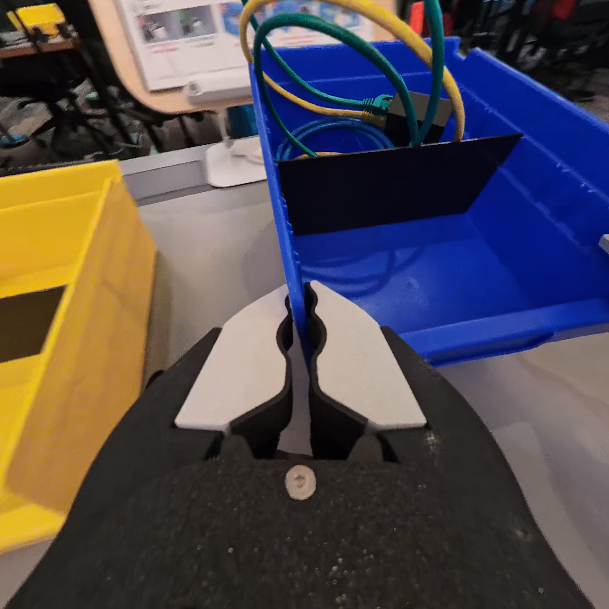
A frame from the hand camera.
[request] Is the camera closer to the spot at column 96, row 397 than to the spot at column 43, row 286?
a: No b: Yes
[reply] b
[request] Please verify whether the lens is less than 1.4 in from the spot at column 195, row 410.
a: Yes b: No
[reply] b
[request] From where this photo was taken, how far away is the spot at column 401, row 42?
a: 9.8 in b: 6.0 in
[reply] a
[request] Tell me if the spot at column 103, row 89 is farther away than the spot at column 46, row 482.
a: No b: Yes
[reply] b
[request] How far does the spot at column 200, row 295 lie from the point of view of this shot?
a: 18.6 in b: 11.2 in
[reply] b
